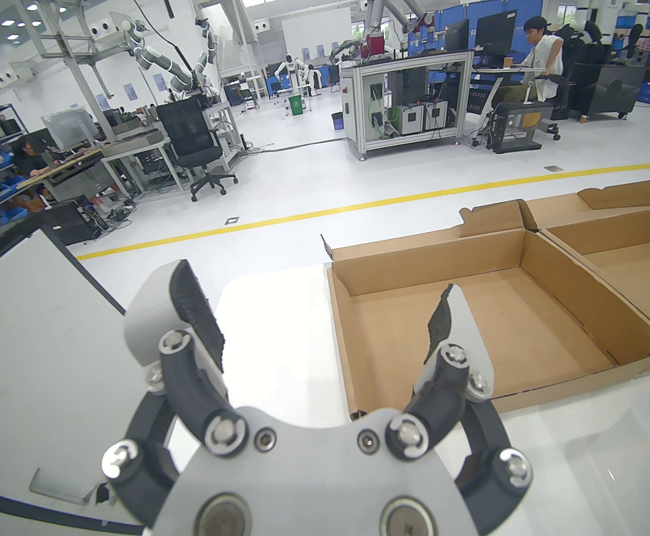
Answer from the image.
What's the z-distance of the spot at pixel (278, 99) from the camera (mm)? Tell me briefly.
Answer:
The z-distance from the camera to the spot at pixel (278, 99) is 5936 millimetres.
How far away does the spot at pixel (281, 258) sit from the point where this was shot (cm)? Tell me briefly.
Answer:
The z-distance from the camera to the spot at pixel (281, 258) is 178.8 centimetres.
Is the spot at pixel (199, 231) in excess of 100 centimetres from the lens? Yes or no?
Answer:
yes
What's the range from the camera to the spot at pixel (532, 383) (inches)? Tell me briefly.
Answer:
In camera coordinates, the spot at pixel (532, 383) has a depth of 10.1 inches.
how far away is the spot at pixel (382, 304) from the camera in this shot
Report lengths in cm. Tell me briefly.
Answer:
From the lens, the spot at pixel (382, 304) is about 38.5 centimetres away.
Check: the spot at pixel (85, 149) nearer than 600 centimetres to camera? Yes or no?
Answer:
yes
